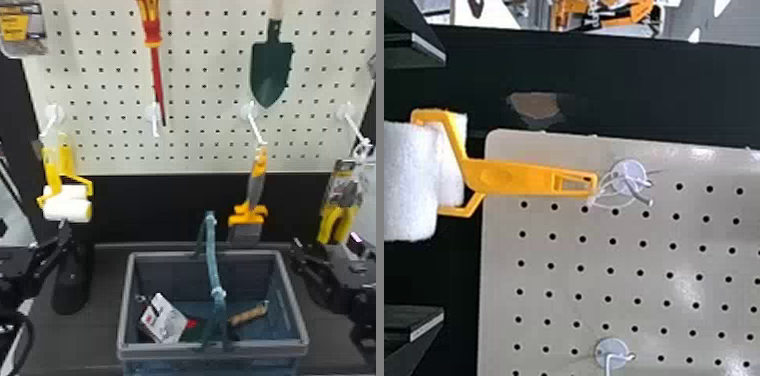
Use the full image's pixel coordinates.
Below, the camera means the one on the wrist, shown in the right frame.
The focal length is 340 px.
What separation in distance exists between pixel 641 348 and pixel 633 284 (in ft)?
0.223

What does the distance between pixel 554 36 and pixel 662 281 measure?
262 mm

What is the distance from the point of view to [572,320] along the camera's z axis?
1.111 feet

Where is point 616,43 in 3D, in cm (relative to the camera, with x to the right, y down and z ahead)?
(4.4, -14.2, 32.6)

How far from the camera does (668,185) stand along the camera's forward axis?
31.5 centimetres

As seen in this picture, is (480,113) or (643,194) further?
(480,113)

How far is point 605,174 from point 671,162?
0.207 feet

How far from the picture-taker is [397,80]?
35.5cm

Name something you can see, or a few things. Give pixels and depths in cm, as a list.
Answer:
- yellow handle [524,179]: 24.1 cm

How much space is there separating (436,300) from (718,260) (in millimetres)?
291

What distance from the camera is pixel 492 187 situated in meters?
0.246

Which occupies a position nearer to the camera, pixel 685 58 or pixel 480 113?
pixel 685 58

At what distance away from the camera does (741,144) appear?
319 millimetres

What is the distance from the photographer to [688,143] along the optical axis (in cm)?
32.6

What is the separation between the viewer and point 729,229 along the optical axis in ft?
1.027

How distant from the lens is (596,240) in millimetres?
327

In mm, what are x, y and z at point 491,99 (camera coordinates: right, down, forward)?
(-79, -88, 345)

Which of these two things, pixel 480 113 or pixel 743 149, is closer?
pixel 743 149
